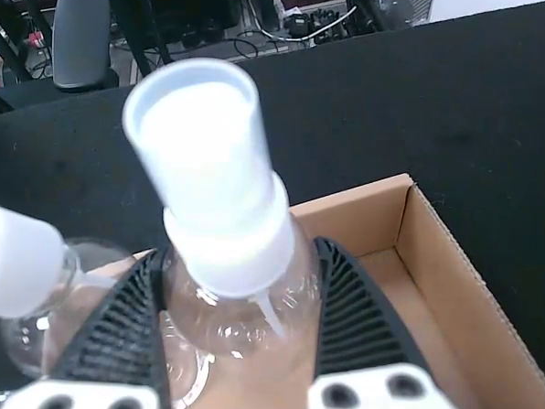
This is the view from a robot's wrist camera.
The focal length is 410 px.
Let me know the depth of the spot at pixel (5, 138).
26.4 cm
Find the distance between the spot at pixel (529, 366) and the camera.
12.6 cm
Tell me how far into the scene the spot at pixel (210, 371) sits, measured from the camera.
17.9 cm
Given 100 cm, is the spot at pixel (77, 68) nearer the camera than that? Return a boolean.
true
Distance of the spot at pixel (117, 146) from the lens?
24.7 cm
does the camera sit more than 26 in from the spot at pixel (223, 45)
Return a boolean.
true
